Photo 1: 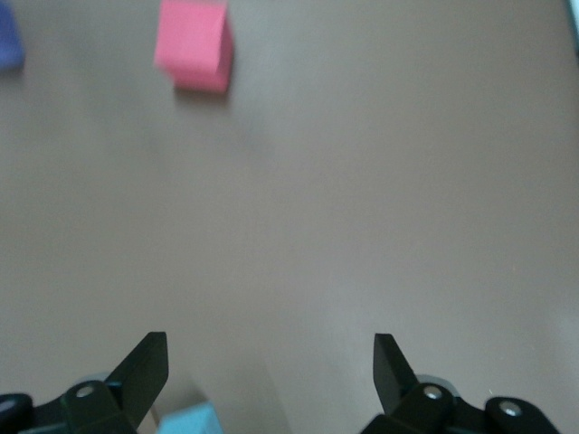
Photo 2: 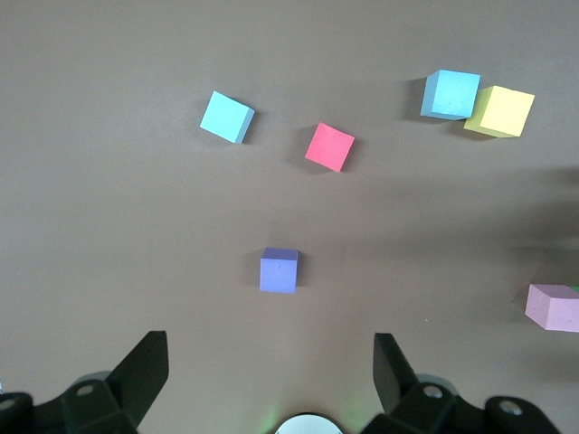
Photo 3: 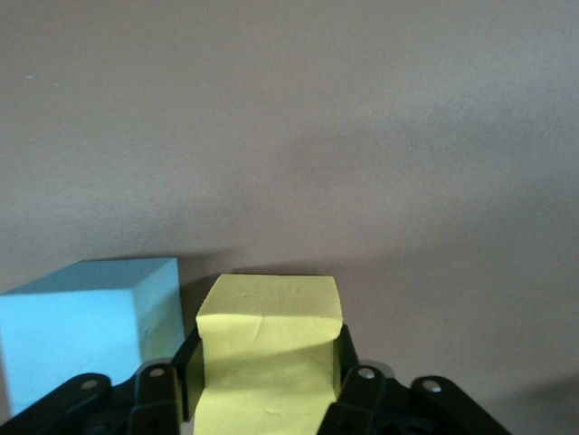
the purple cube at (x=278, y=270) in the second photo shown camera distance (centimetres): 58.9
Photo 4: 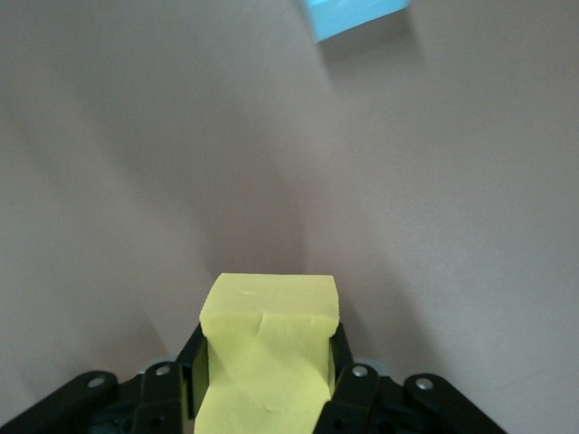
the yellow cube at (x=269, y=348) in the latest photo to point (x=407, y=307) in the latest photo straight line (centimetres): 14.8
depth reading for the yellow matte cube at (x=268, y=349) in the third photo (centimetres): 14.6
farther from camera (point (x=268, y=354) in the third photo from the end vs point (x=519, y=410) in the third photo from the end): point (x=268, y=354) in the third photo from the end
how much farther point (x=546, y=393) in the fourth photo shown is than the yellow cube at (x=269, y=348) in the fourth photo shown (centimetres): 11.1
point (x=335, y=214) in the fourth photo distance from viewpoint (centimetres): 25.4
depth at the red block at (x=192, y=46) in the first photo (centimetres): 31.8
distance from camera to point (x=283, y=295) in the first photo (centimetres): 39.7
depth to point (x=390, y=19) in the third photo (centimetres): 18.4
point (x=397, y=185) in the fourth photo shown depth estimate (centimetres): 24.5
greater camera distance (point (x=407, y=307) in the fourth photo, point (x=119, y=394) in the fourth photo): point (x=407, y=307) in the fourth photo
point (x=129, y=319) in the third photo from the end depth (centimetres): 69.1
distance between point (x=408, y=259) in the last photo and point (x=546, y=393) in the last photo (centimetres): 14.4
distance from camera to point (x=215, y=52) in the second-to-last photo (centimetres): 18.7
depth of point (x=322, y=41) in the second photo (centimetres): 56.6
